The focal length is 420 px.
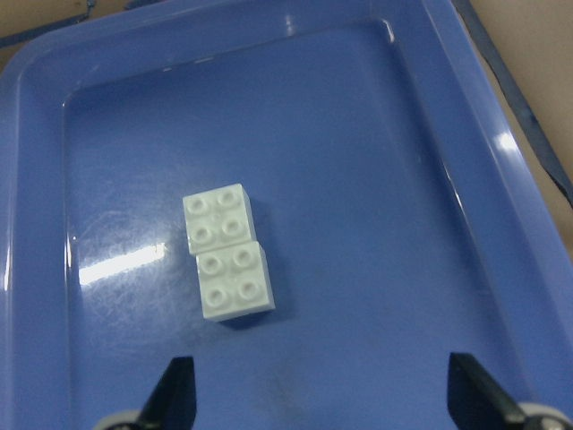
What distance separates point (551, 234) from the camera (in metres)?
0.188

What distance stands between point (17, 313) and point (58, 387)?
45mm

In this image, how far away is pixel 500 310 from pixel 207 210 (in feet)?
0.536

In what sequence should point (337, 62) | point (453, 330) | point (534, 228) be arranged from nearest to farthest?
1. point (534, 228)
2. point (453, 330)
3. point (337, 62)

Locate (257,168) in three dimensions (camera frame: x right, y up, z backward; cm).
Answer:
(-2.0, 2.9, -26.4)

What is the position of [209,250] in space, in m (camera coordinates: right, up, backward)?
(-0.044, -0.020, -0.231)

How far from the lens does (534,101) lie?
0.248 meters

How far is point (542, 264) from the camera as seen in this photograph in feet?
0.608

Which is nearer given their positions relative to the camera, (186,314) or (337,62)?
(186,314)

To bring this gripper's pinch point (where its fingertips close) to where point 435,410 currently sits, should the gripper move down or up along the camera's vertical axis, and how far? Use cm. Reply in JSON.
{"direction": "down", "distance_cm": 4.1}

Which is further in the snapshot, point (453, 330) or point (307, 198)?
point (307, 198)

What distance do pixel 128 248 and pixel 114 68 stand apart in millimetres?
134

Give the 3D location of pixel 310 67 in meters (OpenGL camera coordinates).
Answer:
(0.015, 0.099, -0.279)

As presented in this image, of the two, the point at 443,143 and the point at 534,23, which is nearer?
the point at 443,143

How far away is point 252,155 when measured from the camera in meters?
0.267

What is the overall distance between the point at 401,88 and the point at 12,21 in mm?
315

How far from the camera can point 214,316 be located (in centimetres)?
21.9

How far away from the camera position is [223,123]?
0.277 m

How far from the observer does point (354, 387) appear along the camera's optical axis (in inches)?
8.58

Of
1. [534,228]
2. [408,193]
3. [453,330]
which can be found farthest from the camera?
[408,193]

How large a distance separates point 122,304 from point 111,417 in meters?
0.062

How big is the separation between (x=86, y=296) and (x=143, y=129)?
115 millimetres

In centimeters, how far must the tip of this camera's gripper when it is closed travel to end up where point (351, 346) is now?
6.9

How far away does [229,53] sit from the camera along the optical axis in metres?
0.293

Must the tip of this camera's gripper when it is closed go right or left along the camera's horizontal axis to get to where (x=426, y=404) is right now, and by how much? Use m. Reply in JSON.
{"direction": "right", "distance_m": 0.058}

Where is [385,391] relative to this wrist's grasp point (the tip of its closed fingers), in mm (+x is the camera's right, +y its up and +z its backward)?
(38, -34, -55)

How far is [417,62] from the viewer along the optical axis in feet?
0.808
